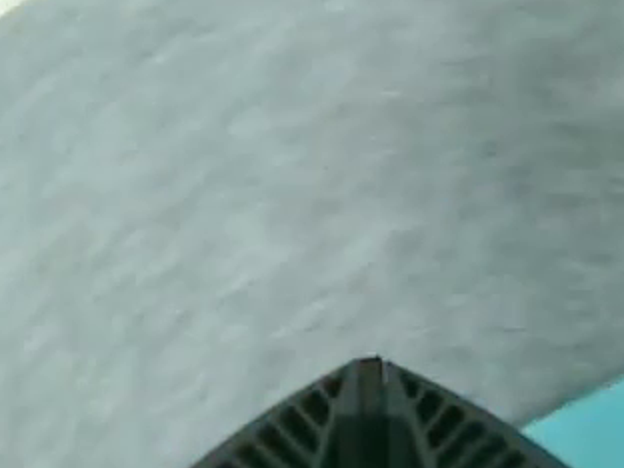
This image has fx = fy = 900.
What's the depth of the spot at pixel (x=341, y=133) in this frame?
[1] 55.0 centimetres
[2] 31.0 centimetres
2
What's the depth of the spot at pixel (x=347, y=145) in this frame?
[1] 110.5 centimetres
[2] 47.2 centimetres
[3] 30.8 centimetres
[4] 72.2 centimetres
3
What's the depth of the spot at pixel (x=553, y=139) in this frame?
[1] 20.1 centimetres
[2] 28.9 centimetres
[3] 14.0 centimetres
2
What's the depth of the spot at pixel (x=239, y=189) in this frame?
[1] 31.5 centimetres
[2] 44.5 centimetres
1
